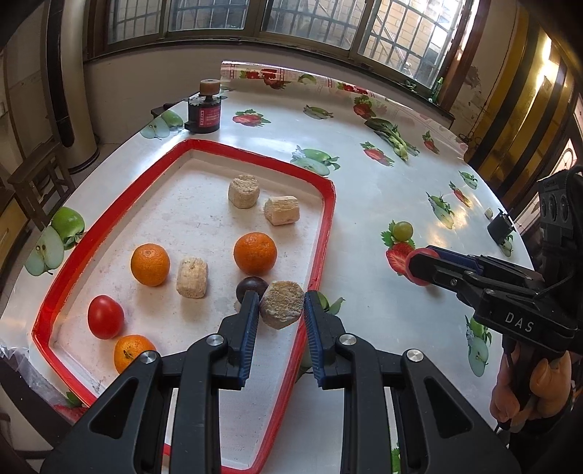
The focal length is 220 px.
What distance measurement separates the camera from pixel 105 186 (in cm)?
21.1

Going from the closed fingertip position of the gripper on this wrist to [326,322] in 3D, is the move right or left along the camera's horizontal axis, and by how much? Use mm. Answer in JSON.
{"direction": "right", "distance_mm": 20}

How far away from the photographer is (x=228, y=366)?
0.069m

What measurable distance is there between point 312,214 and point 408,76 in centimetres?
145.8

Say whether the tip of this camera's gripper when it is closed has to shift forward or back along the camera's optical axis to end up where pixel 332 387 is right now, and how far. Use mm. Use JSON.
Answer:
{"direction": "back", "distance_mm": 65}

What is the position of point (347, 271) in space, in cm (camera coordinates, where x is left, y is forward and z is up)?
(-6.9, 22.0, -3.3)

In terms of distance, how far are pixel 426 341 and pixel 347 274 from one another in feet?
0.394

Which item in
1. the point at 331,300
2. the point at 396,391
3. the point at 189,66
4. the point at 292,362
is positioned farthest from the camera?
the point at 189,66

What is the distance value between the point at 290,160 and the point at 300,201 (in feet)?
0.301

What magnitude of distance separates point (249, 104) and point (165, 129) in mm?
227

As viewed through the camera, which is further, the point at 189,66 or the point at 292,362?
the point at 189,66

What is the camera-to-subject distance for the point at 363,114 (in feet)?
1.797

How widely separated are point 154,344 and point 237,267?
0.098 m

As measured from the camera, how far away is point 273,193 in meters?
0.266

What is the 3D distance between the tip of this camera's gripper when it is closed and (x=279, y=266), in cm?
7.6

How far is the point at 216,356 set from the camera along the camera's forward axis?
72mm

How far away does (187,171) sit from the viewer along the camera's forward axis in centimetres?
26.4

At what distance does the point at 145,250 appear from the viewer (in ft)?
0.508

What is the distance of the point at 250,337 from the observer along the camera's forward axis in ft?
0.283

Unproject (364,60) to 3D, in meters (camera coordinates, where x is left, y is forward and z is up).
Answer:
(-0.514, 0.966, 1.084)

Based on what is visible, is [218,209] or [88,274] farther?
[218,209]

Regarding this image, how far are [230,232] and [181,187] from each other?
0.301 feet

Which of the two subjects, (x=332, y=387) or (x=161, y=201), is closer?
(x=332, y=387)

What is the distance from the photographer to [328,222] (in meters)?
0.220

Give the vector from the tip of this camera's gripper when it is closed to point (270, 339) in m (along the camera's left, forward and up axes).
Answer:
(0.007, 0.033, -0.043)

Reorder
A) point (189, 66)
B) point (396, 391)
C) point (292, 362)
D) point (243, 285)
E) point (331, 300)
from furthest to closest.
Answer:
1. point (189, 66)
2. point (331, 300)
3. point (243, 285)
4. point (292, 362)
5. point (396, 391)

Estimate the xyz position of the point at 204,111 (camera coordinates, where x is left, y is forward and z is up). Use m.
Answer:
(0.122, 0.305, 0.205)
